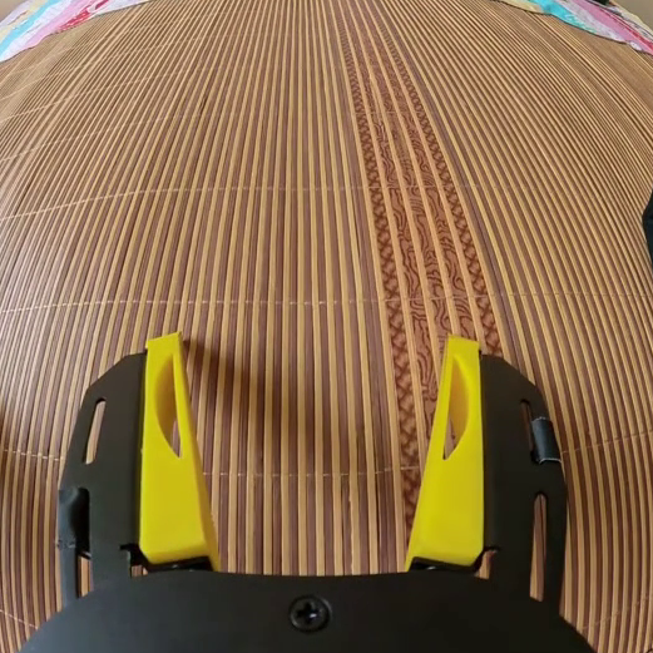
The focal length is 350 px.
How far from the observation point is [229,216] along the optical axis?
0.553ft

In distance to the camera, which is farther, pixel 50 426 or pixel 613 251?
pixel 613 251

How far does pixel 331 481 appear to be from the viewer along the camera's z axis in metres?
0.119

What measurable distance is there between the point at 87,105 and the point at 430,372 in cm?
33.1

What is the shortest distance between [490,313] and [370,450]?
3.23 inches

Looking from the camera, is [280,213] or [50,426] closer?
[50,426]

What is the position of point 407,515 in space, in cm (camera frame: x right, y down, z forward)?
(3.0, 6.8, 11.5)

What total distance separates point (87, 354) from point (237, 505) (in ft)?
0.308

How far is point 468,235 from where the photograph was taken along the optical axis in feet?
0.558

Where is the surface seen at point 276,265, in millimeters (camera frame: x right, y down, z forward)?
(-22, -28, 156)

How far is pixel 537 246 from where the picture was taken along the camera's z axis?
0.169 m

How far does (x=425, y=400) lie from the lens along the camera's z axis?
13.3 cm

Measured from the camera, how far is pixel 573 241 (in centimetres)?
17.3

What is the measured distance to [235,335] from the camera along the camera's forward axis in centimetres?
14.1

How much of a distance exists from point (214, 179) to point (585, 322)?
0.209 meters

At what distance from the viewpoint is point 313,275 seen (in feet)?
0.508

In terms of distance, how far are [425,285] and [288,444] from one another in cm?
9.1

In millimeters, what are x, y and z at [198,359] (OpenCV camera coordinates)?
(-52, 13, 136)

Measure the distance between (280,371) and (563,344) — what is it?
5.14 inches

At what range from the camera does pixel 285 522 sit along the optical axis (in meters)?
0.113
